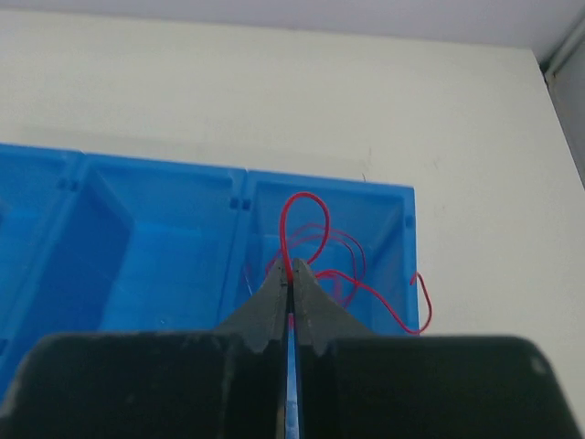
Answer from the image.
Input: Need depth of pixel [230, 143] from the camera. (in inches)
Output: I'd estimate 18.8 in.
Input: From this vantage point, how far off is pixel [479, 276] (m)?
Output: Close to 0.402 m.
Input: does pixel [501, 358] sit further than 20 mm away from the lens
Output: Yep
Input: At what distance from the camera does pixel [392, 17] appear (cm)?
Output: 56.4 cm from the camera.
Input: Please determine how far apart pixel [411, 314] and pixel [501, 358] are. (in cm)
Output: I'd say 25.3 cm.
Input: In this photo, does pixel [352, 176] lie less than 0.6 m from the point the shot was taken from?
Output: Yep
